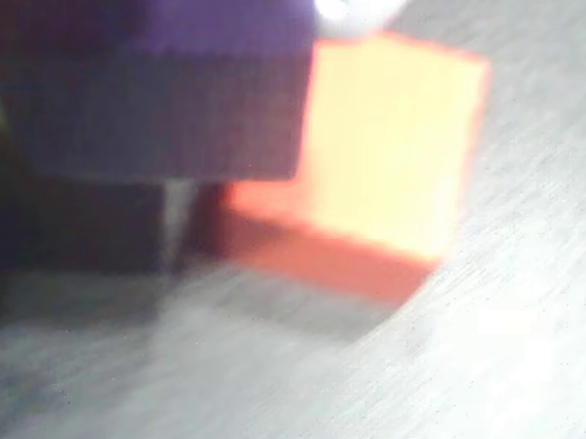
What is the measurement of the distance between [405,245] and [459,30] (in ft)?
0.143

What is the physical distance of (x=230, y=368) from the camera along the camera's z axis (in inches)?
4.43

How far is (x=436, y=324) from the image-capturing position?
4.62 inches

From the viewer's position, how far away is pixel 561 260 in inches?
4.82

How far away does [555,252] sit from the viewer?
4.83 inches

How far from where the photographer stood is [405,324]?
11.7 cm

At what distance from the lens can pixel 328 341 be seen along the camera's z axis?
0.115 m

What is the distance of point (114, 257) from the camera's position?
115 mm

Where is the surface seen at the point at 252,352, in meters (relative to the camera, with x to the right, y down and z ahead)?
(-0.005, 0.015, 0.113)

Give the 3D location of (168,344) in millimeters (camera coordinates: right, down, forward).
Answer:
(-14, 14, 112)

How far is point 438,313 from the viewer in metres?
0.118

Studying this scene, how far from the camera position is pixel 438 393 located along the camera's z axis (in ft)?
0.376

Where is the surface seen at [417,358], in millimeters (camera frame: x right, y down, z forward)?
(15, 16, 116)
